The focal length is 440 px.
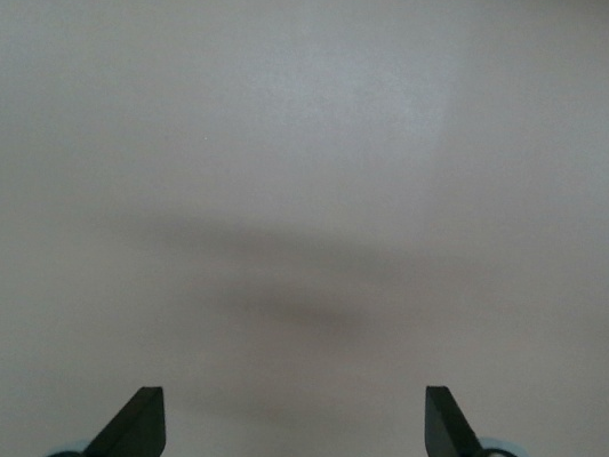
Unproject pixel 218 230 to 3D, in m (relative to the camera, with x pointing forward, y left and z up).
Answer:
(0.549, 0.105, -0.002)

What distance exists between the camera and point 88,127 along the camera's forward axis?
1.750 ft

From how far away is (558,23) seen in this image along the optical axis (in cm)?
49.5

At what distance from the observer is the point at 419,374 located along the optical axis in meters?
0.571

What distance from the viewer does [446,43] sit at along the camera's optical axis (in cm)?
50.3

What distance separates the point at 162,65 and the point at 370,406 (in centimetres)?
49.7

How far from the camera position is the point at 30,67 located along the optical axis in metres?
0.524

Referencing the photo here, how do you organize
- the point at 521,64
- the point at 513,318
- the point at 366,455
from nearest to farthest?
the point at 521,64, the point at 513,318, the point at 366,455

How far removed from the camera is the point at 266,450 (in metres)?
0.596

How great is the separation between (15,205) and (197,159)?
0.758 feet

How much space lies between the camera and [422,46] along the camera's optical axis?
0.505 metres

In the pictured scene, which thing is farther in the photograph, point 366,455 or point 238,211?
point 366,455

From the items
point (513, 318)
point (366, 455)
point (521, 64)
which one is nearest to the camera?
point (521, 64)

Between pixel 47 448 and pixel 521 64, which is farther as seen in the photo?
pixel 47 448

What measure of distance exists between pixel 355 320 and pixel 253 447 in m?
0.225

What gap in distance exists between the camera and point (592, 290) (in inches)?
21.49

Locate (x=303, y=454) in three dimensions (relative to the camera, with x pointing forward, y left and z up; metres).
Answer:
(0.595, 0.001, -0.304)

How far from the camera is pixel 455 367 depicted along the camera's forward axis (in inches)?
22.36

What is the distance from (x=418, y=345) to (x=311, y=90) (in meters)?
0.345

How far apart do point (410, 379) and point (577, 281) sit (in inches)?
9.73

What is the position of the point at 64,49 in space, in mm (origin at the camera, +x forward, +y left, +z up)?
(519, 277, 207)

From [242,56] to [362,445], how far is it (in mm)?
518
